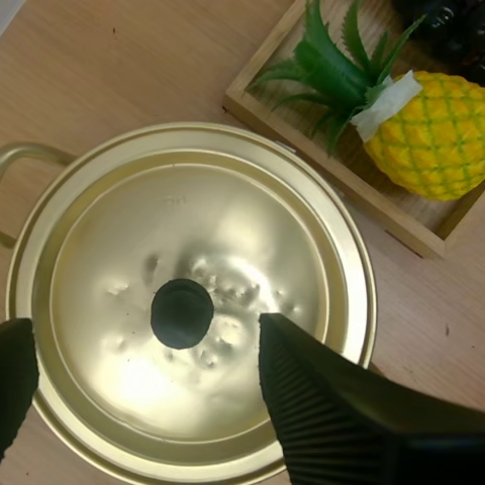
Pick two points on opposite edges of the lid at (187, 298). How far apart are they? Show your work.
Physical span ≈ 16.9 cm
Endpoints: (68, 446), (301, 160)
Span in pixels = √((301 − 68)² + (446 − 160)²) = 369 px
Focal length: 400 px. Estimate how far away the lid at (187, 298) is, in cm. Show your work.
Depth = focal length × physical span ÷ span in pixels = 400 × 16.9 ÷ 369 = 18.3 cm
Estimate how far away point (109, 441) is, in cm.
18.4
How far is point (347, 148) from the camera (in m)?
0.241
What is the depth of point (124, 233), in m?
0.187
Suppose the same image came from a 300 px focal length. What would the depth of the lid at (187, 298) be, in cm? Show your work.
Depth = focal length × physical span ÷ span in pixels = 300 × 16.9 ÷ 369 = 13.7 cm
